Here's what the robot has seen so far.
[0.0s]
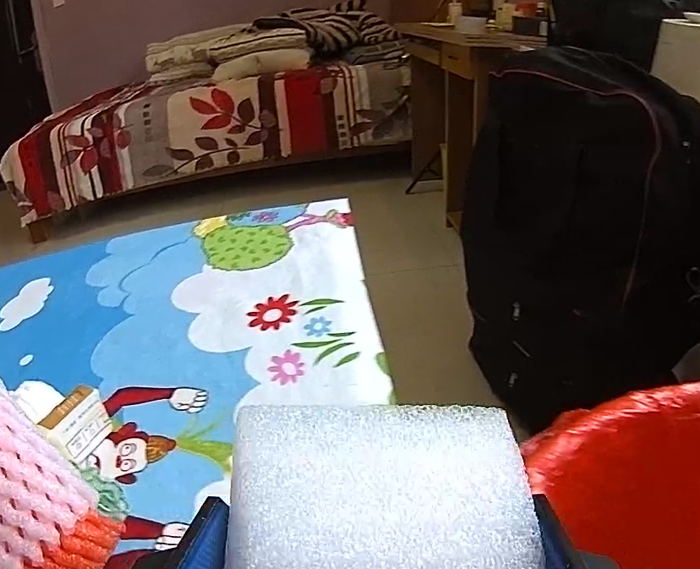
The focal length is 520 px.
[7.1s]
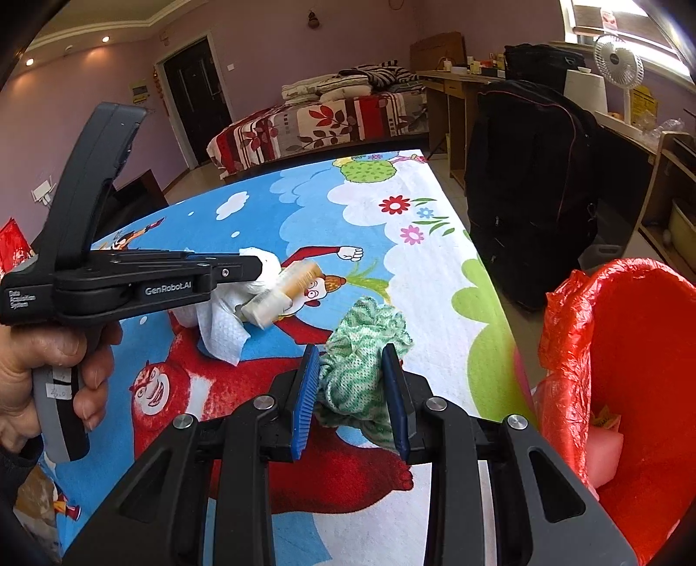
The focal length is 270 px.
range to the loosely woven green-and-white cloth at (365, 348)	11.7 cm
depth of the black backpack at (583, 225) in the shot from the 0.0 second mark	73.7 cm
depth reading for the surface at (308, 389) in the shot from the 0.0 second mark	29.5 cm
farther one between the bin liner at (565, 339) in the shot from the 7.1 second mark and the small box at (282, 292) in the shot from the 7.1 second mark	the small box
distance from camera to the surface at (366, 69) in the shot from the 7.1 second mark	208.9 cm
